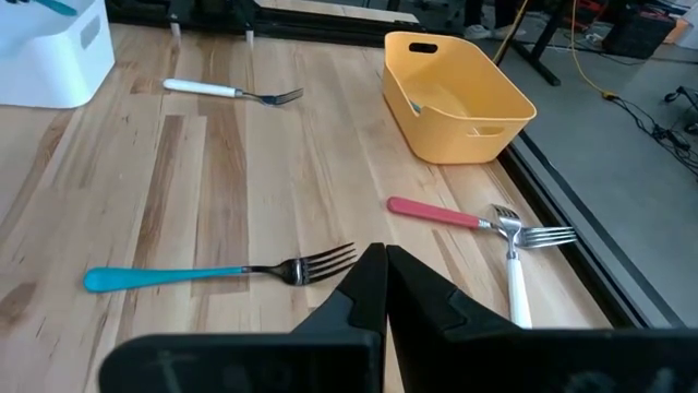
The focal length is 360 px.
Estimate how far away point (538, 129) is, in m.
2.347
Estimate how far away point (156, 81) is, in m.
0.438
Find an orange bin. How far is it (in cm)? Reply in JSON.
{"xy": [442, 119], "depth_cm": 37.7}
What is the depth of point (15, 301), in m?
0.240
